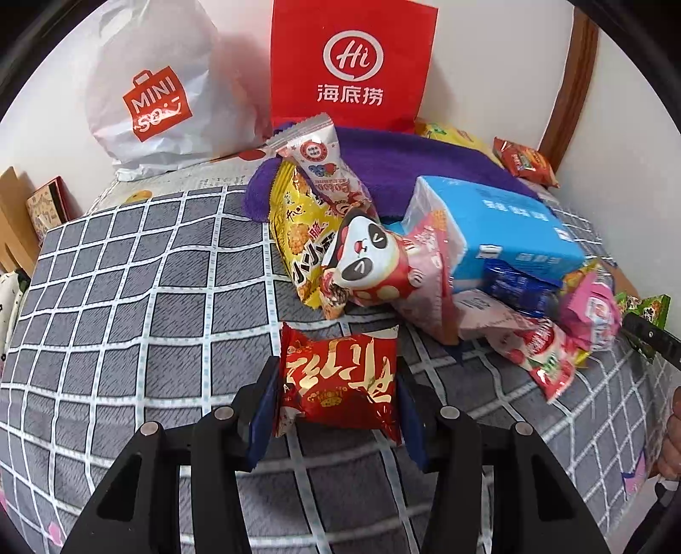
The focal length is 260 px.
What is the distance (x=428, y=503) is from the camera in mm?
88

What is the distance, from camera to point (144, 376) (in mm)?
117

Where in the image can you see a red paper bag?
(353,64)

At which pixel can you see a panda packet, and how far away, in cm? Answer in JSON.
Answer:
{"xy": [370, 264], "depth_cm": 12.3}

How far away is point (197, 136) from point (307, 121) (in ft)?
0.85

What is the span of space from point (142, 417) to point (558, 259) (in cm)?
29.8

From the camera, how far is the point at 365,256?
12.5 cm

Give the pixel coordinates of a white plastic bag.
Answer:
(158,85)

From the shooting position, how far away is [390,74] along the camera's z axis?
27.0 centimetres

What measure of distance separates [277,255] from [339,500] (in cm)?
15.9

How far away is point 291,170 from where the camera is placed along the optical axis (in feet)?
0.48

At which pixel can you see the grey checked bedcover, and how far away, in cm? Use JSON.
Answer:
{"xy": [128, 298], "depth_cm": 14.8}

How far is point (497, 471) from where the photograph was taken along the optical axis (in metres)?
0.06

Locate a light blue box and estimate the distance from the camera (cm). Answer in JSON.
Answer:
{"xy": [502, 222], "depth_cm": 14.9}

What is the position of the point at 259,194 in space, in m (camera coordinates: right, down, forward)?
(-0.062, -0.083, 0.198)

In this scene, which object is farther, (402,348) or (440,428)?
(402,348)

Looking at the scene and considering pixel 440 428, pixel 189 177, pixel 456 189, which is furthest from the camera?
pixel 189 177

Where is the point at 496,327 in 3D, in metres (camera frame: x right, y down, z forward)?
(0.090, 0.017, 0.125)

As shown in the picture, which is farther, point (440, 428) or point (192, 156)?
point (192, 156)

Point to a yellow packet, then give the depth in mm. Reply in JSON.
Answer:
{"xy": [298, 230], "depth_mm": 152}

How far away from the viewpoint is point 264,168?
0.669 ft

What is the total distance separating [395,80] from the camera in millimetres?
277

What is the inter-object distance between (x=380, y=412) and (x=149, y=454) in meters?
0.08
